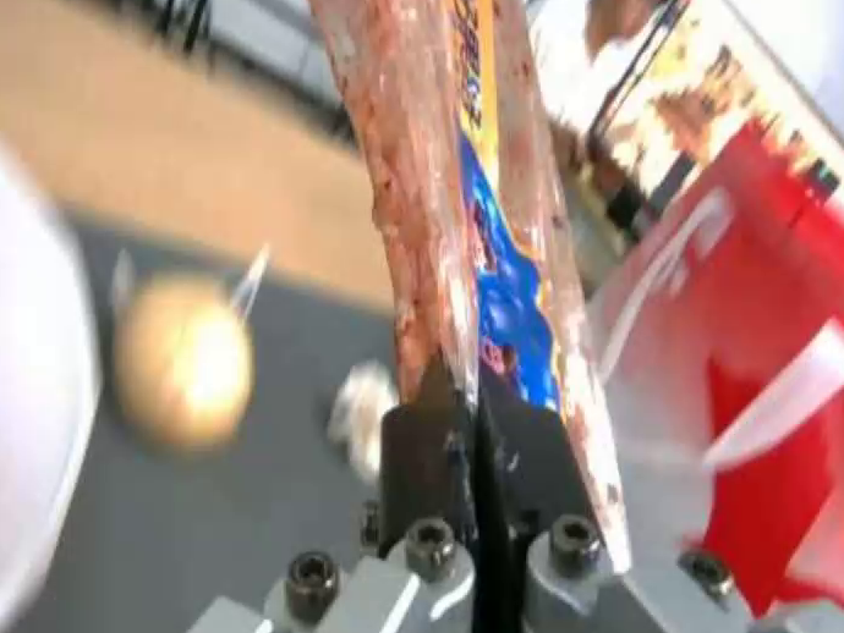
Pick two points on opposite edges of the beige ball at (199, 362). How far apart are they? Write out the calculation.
Real size ≈ 6.9 cm
Opposite edges: (114, 362), (252, 362)
Apparent size = 252 - 114 = 138 px
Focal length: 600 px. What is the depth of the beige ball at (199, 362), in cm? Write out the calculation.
Depth = focal length · real size / apparent size = 600 · 6.9 / 138 = 30.0 cm
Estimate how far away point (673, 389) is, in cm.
38.9
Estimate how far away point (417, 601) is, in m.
0.085
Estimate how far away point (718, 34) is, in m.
1.423
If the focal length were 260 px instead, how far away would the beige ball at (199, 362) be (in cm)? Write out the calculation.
Depth = focal length · real size / apparent size = 260 · 6.9 / 138 = 13.0 cm
